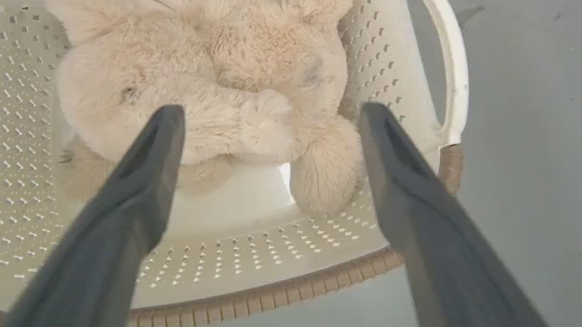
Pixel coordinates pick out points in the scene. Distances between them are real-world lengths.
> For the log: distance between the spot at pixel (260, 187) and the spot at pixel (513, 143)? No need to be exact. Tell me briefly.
Just about 25 cm.
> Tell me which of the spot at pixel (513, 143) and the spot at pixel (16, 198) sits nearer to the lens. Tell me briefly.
The spot at pixel (16, 198), I think.
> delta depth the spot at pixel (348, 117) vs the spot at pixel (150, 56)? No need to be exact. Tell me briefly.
Around 11 cm, I think.
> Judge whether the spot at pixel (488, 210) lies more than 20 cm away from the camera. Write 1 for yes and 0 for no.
1
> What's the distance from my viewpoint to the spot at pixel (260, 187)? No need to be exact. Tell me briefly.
39 cm.
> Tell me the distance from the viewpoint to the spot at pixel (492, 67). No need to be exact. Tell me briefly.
43 cm, roughly.
